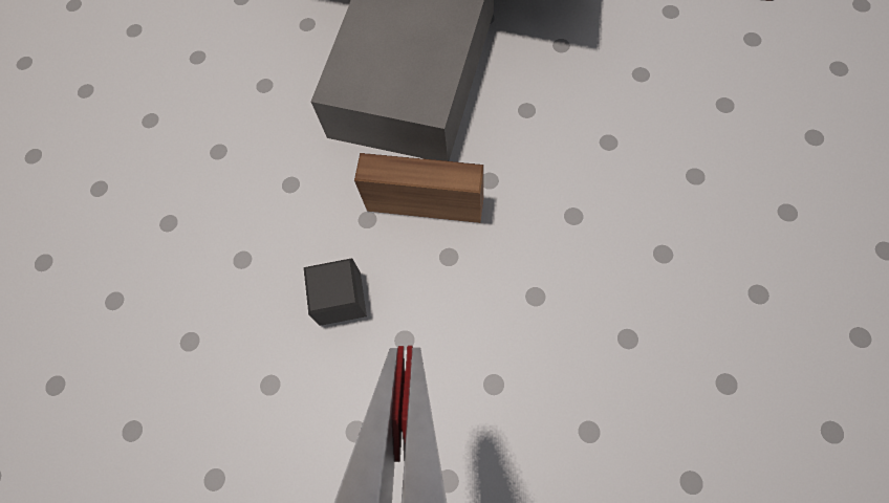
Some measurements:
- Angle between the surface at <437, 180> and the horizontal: 1 degree
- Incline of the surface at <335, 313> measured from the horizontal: 89 degrees
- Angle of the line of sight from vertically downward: 21 degrees
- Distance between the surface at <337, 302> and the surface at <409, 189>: 0.063 metres
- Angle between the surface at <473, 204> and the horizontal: 90 degrees
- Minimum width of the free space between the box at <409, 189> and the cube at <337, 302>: 0.034 metres
